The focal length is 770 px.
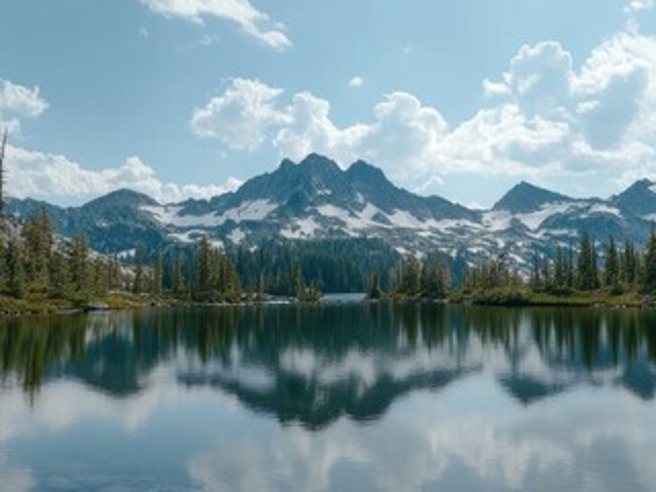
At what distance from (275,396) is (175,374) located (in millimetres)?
9264

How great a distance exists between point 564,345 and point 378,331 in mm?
26430

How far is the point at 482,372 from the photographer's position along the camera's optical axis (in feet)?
138

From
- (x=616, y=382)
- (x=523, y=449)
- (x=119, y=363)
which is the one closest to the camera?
(x=523, y=449)

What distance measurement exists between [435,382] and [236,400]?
10697 mm

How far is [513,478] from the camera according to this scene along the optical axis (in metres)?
18.5

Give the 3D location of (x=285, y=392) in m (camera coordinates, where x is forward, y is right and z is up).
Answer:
(34.68, -1.81, -6.50)

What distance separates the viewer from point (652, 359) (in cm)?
4324

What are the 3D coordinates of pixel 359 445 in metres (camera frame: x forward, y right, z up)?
(22.69, 0.95, -5.85)

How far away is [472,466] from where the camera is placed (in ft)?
65.9

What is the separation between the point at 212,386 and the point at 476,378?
13.3m

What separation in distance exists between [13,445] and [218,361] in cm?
2560

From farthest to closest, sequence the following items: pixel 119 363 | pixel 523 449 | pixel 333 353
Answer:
pixel 333 353
pixel 119 363
pixel 523 449

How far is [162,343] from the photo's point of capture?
6104 centimetres

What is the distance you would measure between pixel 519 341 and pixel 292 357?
68.2 feet

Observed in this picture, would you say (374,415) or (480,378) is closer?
(374,415)

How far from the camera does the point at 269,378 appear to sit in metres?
40.0

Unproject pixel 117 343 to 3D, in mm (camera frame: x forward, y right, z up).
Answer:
(59881, -15580, -7296)

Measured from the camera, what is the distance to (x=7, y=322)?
7766 cm

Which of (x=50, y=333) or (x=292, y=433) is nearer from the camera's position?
(x=292, y=433)

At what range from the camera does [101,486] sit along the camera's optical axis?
17.9 m

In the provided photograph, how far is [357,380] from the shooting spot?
38.8 metres

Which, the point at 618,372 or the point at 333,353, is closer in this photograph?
the point at 618,372
